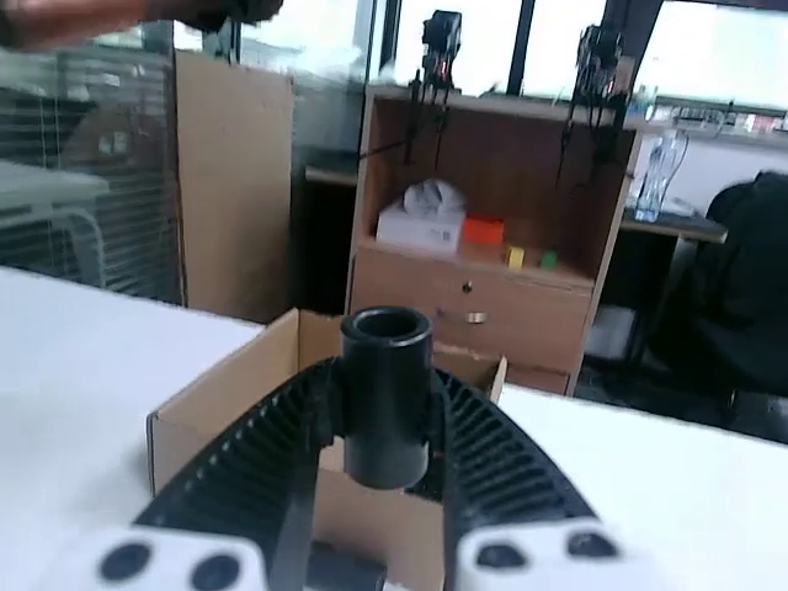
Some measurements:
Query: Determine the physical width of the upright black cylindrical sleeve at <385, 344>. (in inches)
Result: Around 0.8 in, I'd say.
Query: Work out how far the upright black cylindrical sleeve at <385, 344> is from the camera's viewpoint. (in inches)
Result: It's about 4.8 in away.
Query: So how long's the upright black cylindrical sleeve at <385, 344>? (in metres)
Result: Roughly 0.045 m.
